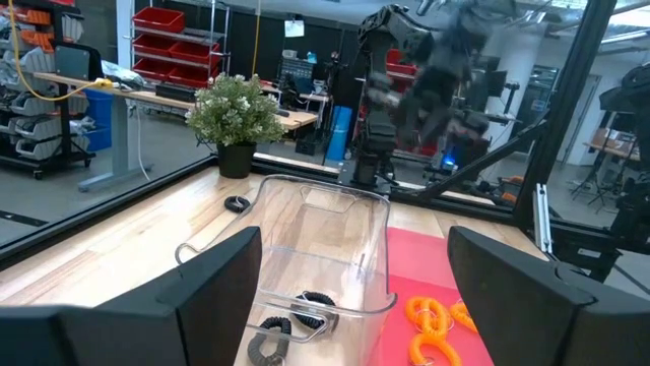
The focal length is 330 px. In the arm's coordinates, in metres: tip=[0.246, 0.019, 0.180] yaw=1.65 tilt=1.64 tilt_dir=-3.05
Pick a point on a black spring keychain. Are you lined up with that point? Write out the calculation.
Black spring keychain: pixel (258, 340)
Spot straight below the gripper: below the picture
Gap right in the picture ≈ -0.043 m
Gap up in the picture ≈ 0.166 m
Picture right, in the arm's axes = (cos(yaw), sin(yaw)) = (cos(1.65), sin(1.65)) = (-0.079, 0.997)
Picture up, in the arm's axes = (-sin(yaw), cos(yaw)) = (-0.997, -0.079)
Move = gap right × picture right + gap up × picture up = -0.043 × (-0.079, 0.997) + 0.166 × (-0.997, -0.079) = (-0.162, -0.056) m
Target = tip + move = (0.246, 0.019) + (-0.162, -0.056) = (0.084, -0.037) m
Distance to move = √((-0.162)² + (-0.056)²) = 0.171 m
Lined up (within 0.02 m)? 0.171 ≥ 0.02, so no
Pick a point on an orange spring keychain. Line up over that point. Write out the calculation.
Orange spring keychain: pixel (457, 315)
Spot straight below the gripper: below the picture
Gap right in the picture ≈ 0.184 m
Gap up in the picture ≈ 0.241 m
Picture right, in the arm's axes = (cos(yaw), sin(yaw)) = (cos(1.65), sin(1.65)) = (-0.079, 0.997)
Picture up, in the arm's axes = (-sin(yaw), cos(yaw)) = (-0.997, -0.079)
Move = gap right × picture right + gap up × picture up = 0.184 × (-0.079, 0.997) + 0.241 × (-0.997, -0.079) = (-0.255, 0.164) m
Target = tip + move = (0.246, 0.019) + (-0.255, 0.164) = (-0.009, 0.183) m
Distance to move = √((-0.255)² + 0.164²) = 0.303 m
Lined up before moving (within 0.02 m)? 0.303 ≥ 0.02, so no
